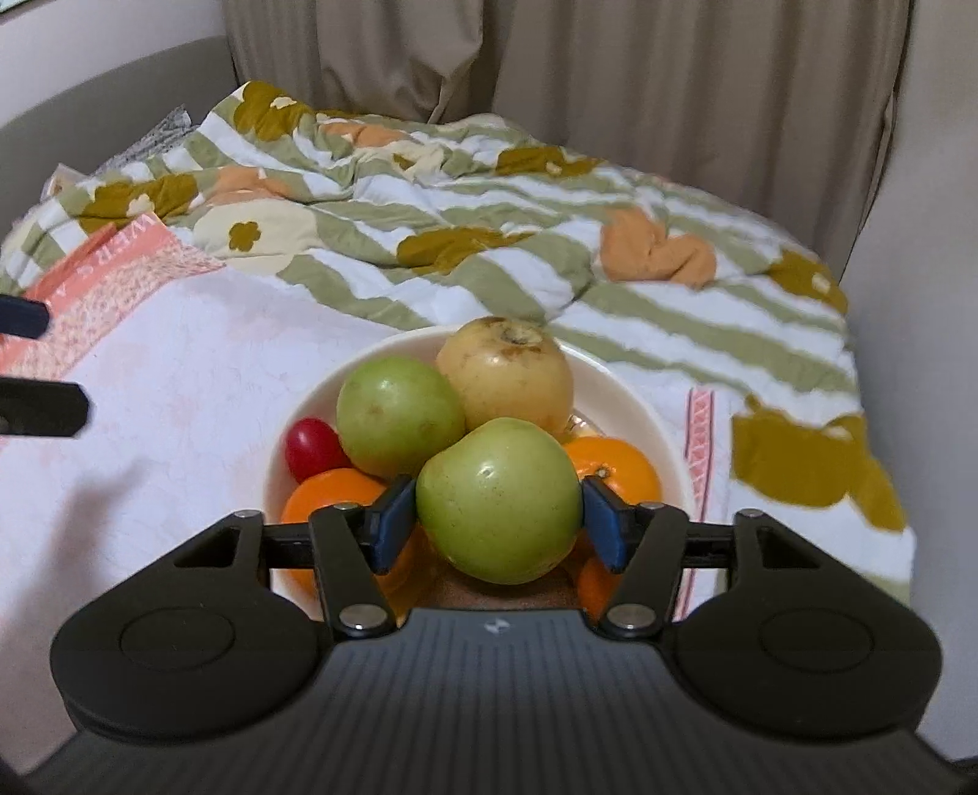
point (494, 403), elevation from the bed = 0.052 meters
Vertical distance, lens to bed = 0.205 meters
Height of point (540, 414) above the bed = 0.047 meters
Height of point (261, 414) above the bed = 0.000 meters
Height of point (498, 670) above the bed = 0.146 meters
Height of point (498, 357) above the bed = 0.064 meters
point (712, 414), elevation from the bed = 0.000 meters
